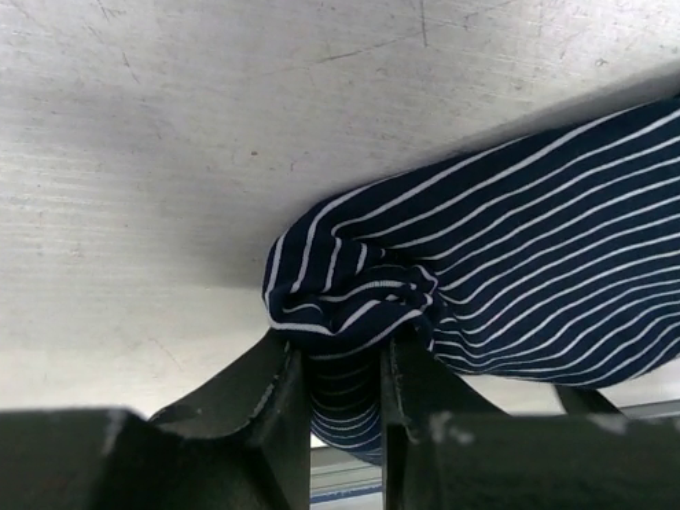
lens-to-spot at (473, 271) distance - 14.2cm
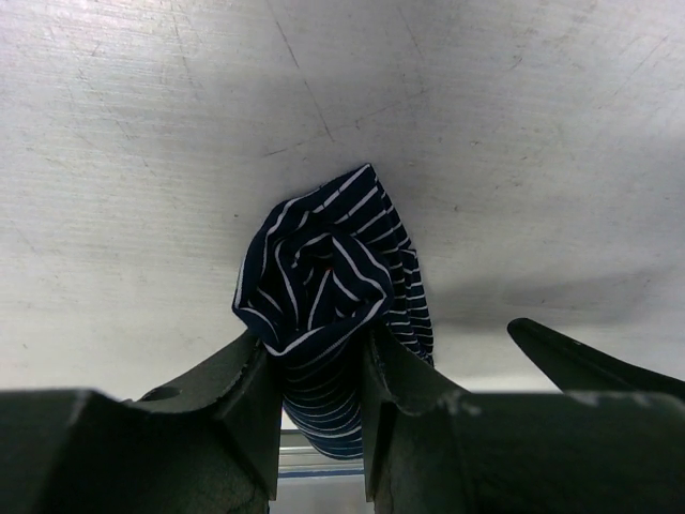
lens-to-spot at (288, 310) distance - 12.4cm
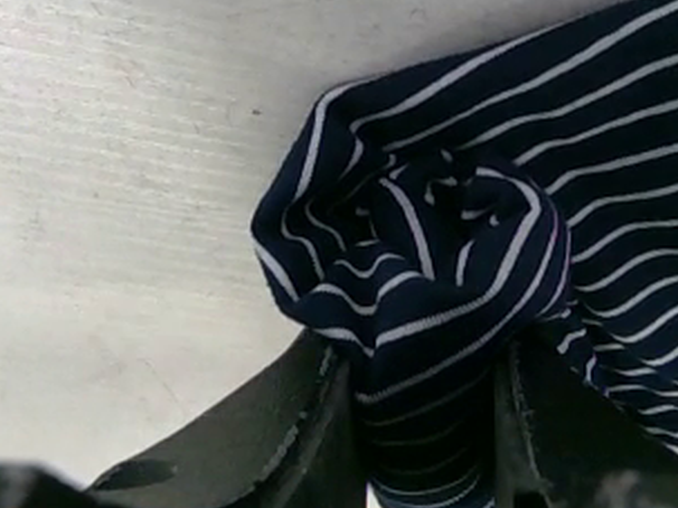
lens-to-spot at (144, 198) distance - 15.0cm
